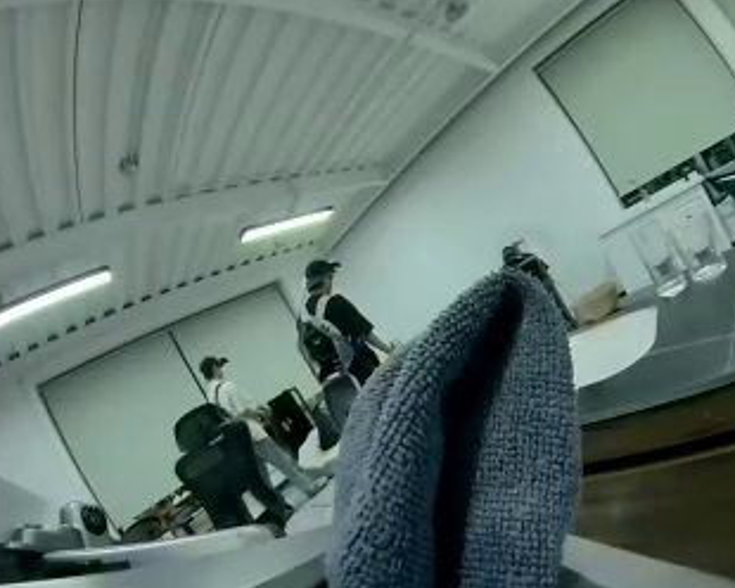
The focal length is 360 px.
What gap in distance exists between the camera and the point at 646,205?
2525mm

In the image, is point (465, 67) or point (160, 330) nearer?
point (465, 67)

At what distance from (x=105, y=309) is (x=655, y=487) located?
4.951 meters

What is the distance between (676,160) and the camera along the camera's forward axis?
254.1 centimetres

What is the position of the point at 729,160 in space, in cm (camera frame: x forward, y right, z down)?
(220.0, 316.4, -135.6)

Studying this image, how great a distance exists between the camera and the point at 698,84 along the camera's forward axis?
220.7 cm

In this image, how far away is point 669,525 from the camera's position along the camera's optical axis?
0.285 metres

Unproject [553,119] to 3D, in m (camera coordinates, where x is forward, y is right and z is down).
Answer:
(3.242, 1.839, -1.857)

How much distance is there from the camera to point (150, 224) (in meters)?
2.853

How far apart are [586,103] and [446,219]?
6.827 feet

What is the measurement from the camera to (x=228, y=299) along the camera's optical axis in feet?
16.691

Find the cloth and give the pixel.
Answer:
(463, 496)

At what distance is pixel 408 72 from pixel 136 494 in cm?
533.3

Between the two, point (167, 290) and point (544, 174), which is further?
point (167, 290)

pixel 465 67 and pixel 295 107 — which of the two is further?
pixel 465 67

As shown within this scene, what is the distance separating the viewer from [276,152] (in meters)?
3.270

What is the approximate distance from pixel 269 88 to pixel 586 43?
2.987m

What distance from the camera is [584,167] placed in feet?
10.354
